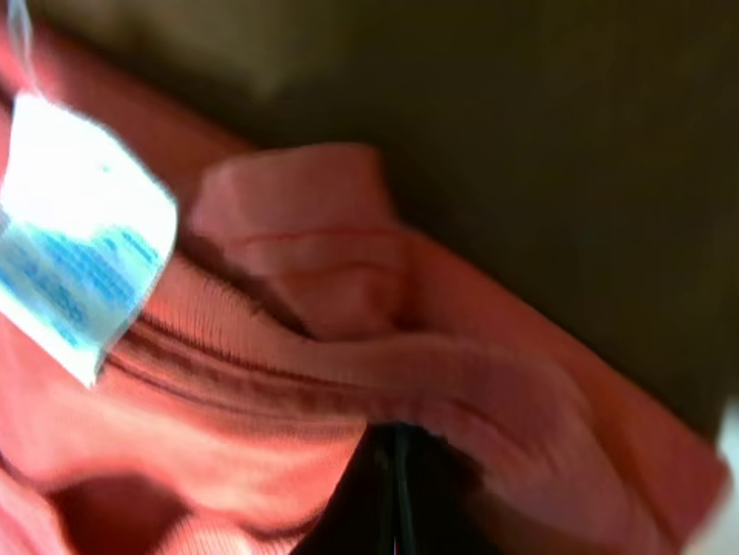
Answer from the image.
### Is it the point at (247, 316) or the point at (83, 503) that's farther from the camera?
point at (83, 503)

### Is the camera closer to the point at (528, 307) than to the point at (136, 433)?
yes

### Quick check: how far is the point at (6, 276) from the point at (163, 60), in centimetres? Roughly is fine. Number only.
7

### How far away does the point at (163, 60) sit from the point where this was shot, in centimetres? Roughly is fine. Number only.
10

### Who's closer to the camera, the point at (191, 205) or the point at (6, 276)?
point at (191, 205)

